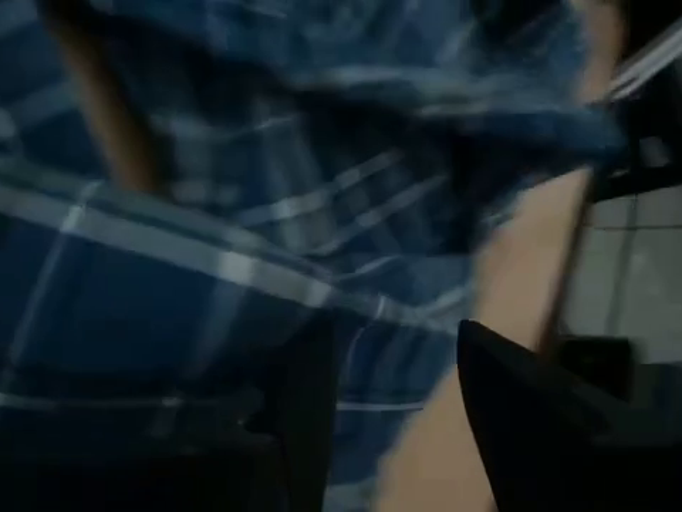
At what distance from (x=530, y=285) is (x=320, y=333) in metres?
0.243

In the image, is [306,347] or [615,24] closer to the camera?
[306,347]

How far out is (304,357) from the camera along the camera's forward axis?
0.268 ft

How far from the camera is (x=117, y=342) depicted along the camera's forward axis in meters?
0.090

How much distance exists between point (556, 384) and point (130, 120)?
12.0 cm

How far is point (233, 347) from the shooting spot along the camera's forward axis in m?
0.097

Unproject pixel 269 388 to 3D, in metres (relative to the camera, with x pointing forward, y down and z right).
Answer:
(0.071, 0.020, -0.011)

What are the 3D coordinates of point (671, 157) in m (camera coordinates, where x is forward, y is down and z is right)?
(0.532, -0.118, 0.396)

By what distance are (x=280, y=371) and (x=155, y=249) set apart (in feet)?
0.120

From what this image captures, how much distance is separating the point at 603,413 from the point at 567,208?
33.1cm

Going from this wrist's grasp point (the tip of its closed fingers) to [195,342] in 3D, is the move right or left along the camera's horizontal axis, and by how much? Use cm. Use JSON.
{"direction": "left", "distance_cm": 4.4}

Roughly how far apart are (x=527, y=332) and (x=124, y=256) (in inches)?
10.12

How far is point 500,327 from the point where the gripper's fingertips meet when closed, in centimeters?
17.8

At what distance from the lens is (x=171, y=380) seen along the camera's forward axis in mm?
94

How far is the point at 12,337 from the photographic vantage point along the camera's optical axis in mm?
85

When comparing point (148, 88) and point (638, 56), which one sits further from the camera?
point (638, 56)

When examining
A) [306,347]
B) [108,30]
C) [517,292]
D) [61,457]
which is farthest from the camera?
[517,292]

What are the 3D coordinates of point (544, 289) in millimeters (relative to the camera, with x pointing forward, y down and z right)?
(309, 23, 140)

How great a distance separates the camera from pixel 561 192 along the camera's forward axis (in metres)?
0.351

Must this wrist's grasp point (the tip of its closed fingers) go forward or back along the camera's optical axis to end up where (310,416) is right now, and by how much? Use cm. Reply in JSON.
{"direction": "back", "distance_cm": 2.9}

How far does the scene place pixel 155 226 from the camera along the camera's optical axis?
9.2cm

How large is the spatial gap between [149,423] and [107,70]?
0.299 ft

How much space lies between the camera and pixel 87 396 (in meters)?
0.090

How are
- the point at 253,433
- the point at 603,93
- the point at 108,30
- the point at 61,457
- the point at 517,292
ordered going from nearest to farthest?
the point at 61,457
the point at 253,433
the point at 108,30
the point at 517,292
the point at 603,93

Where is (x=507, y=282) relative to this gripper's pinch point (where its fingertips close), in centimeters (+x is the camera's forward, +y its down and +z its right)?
(17.5, -0.4, 9.0)

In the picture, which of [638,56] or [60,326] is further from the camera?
[638,56]

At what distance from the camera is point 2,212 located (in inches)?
3.36
